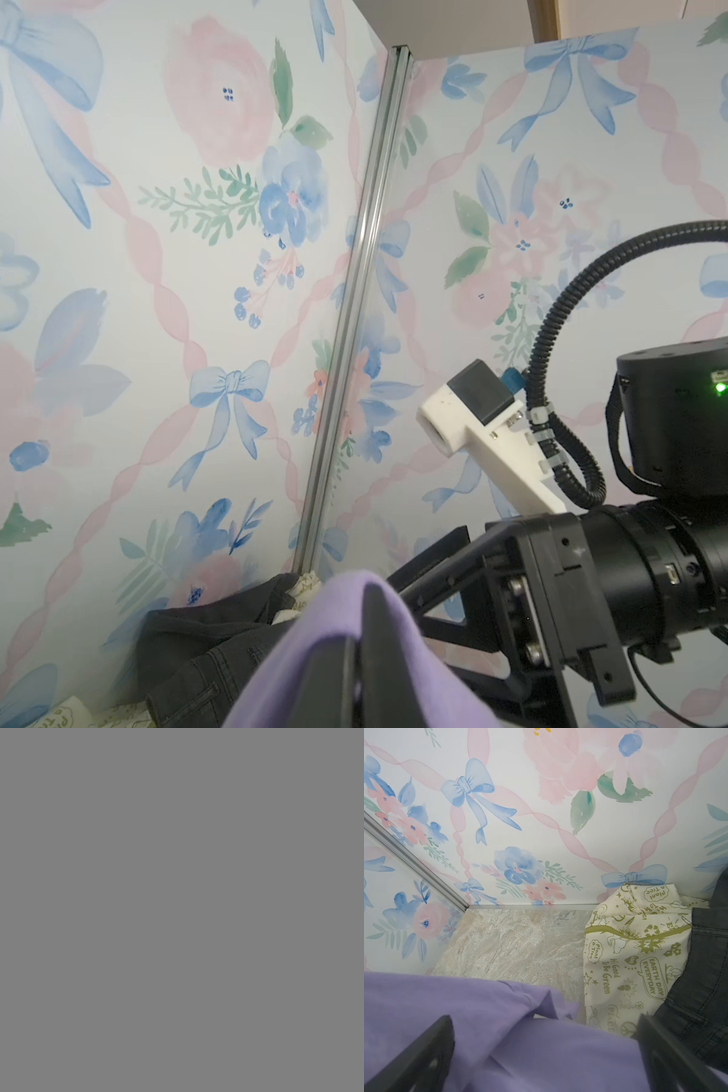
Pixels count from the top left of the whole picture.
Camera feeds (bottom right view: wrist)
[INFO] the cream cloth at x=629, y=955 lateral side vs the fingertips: Right.
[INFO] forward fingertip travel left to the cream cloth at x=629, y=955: 255 millimetres.
